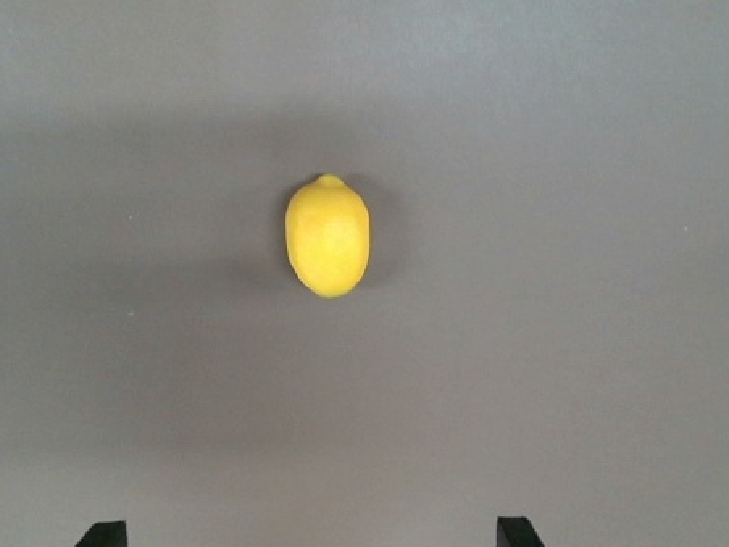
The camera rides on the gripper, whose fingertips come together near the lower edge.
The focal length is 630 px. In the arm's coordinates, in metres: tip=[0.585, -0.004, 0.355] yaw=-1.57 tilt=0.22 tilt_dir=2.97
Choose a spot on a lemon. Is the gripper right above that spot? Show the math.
Lemon: pixel (326, 215)
Where the gripper would land: (350, 250)
Gap right in the image ≈ -0.017 m
Gap up in the image ≈ 0.024 m
Image right, in the arm's axes = (cos(yaw), sin(yaw)) = (cos(-1.57), sin(-1.57)) = (0.001, -1.000)
Image up, in the arm's axes = (-sin(yaw), cos(yaw)) = (1.000, 0.001)
Move = gap right × image right + gap up × image up = -0.017 × (0.001, -1.000) + 0.024 × (1.000, 0.001) = (0.024, 0.017) m
New position = tip + move = (0.585, -0.004) + (0.024, 0.017) = (0.609, 0.013) m
Length of the move = √(0.024² + 0.017²) = 0.029 m
Lined up (within 0.02 m)? 0.029 ≥ 0.02, so no
